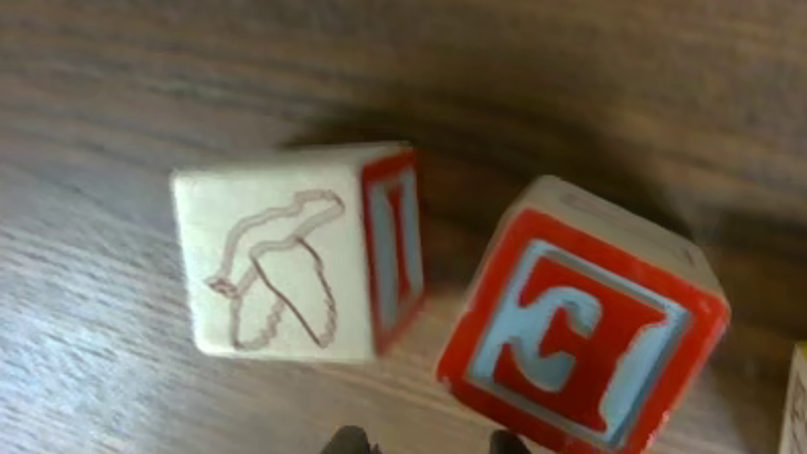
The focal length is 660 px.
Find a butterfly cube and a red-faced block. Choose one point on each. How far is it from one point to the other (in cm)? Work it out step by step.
Butterfly cube: pixel (299, 218), depth ~ 9.5 cm
Red-faced block: pixel (594, 320), depth ~ 8.6 cm
Offset in the image plane ~ 4.2 cm
Depth offset = 9.5 - 8.6 = 0.9 cm
Straight-line distance = sqrt(offset in the image plane**2 + depth offset**2) = sqrt(4.2**2 + 0.9**2) = 4.3 cm
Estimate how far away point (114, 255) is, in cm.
14.3
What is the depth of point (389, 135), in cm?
12.1
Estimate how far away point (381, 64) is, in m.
0.119
